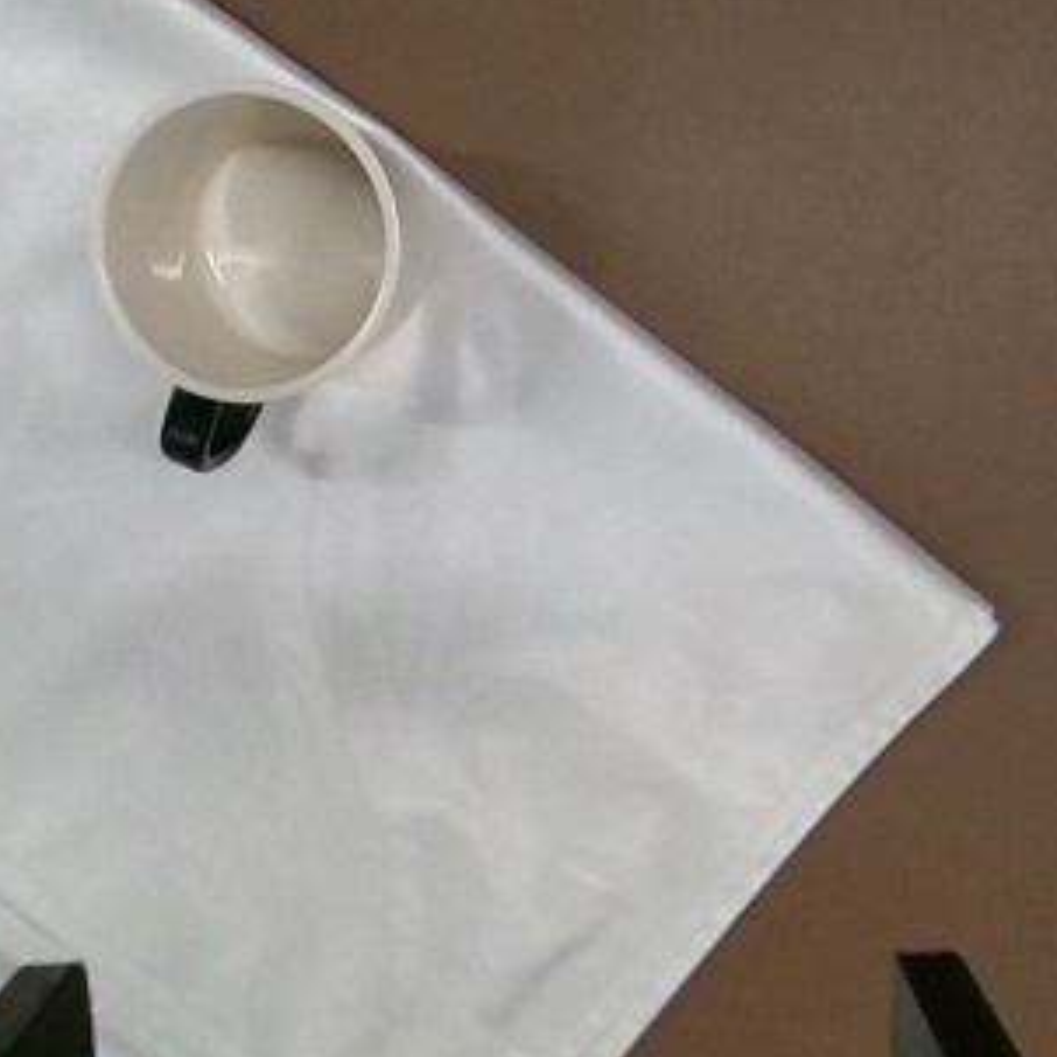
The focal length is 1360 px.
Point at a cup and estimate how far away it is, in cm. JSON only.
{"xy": [246, 215], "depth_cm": 47.9}
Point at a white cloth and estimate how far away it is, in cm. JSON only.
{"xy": [386, 740], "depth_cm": 50.4}
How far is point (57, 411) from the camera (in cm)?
49.3
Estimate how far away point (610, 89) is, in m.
0.472
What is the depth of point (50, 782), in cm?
51.0
